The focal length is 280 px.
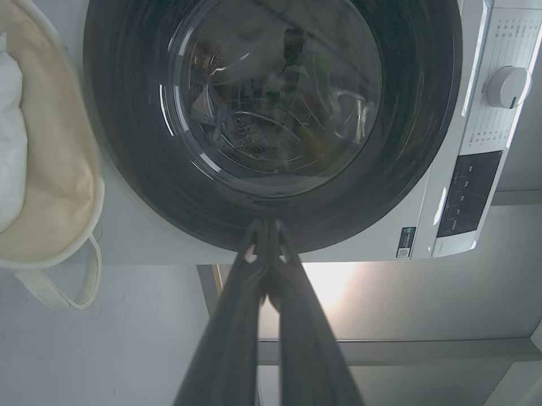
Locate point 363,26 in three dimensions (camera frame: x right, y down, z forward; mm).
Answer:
(121, -232, 356)

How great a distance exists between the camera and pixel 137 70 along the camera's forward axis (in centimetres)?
36.3

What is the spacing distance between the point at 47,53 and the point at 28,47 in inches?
0.91

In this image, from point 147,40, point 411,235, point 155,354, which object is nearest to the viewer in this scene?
point 147,40

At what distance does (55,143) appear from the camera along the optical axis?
0.413m

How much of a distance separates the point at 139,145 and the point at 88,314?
21.06 inches

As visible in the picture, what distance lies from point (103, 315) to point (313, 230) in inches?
25.90

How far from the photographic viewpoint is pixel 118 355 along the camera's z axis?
814 mm

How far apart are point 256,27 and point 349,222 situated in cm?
31.5

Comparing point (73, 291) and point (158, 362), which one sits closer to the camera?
point (73, 291)

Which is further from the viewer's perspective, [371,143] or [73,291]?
[73,291]

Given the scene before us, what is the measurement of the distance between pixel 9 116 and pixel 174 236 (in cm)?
31.2

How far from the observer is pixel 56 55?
1.227 feet

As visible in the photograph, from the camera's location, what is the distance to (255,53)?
0.398 m

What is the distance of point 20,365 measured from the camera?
1.681 feet

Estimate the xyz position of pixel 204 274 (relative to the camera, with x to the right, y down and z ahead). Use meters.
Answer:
(-0.371, 0.398, 1.554)

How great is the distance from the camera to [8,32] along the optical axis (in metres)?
0.349

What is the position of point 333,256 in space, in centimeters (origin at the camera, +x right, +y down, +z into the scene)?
(11.2, 9.8, 51.1)

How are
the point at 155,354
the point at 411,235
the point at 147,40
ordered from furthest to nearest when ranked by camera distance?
the point at 155,354, the point at 411,235, the point at 147,40

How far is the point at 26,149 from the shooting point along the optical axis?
412 mm

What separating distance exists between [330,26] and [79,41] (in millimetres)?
346

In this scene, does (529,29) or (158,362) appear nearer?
(529,29)

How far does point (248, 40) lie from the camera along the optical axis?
0.390 meters
